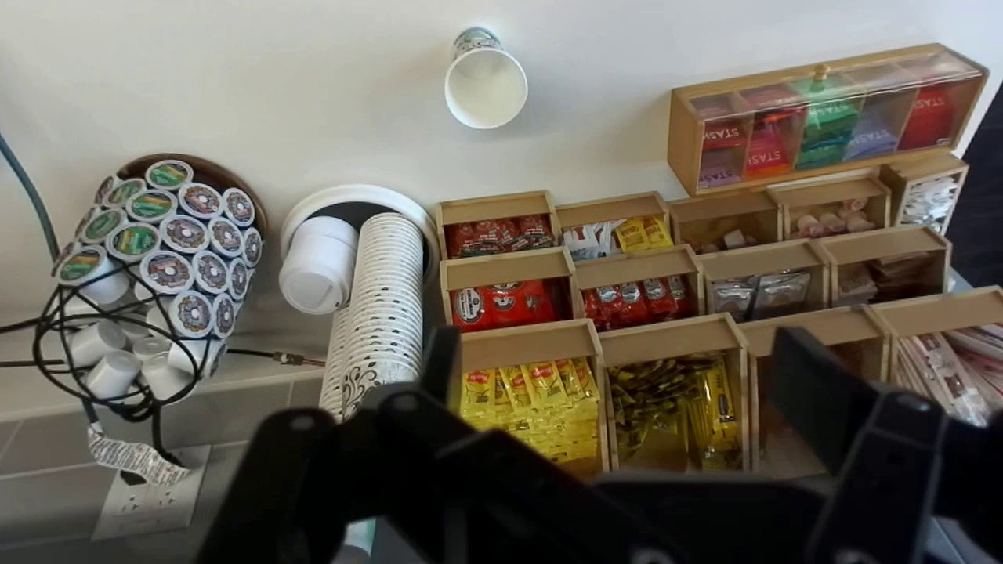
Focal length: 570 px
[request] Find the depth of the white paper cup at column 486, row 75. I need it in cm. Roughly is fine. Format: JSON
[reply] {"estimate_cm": 60}
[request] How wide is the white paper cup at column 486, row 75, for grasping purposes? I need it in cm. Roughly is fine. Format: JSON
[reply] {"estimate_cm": 8}
